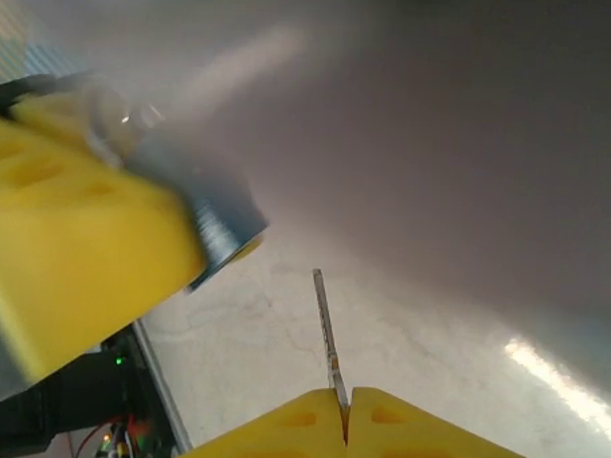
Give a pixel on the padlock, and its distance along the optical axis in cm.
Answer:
(224, 227), 9.0 cm

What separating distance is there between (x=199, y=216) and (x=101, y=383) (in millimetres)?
410

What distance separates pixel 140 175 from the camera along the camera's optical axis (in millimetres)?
97

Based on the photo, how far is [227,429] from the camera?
31.9cm

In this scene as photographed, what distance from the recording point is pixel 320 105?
23.1cm

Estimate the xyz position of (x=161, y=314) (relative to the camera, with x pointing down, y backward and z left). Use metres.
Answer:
(0.068, -0.426, 0.113)

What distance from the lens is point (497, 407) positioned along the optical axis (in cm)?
15.2

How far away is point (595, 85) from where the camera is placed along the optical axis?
125mm

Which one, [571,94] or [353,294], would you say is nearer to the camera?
[571,94]

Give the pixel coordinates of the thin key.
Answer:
[328, 324]

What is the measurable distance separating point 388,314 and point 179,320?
237mm

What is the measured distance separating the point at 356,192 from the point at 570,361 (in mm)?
103

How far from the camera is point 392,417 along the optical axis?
79 mm

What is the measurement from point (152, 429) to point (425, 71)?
357mm

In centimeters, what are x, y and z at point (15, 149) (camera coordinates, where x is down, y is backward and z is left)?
(-1.5, -10.2, 5.4)

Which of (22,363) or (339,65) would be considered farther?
(339,65)

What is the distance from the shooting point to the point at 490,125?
0.153 m

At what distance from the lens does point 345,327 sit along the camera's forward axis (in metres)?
0.215

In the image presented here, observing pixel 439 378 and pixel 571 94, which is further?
pixel 439 378
